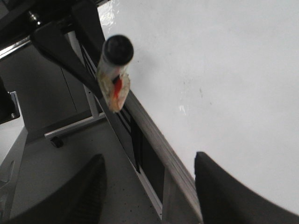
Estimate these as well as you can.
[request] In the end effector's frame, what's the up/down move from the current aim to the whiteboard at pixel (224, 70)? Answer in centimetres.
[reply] up 2.0 centimeters
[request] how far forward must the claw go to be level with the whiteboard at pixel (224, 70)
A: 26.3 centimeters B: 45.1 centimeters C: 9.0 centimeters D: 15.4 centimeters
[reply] D
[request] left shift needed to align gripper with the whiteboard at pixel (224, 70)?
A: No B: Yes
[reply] A
